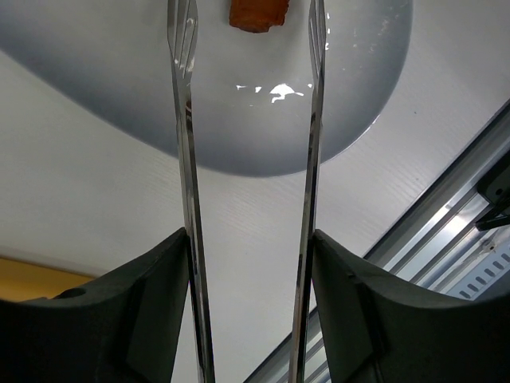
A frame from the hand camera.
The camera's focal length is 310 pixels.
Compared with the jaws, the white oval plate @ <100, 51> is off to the left.
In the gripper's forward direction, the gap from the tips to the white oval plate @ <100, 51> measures 0.101 metres.
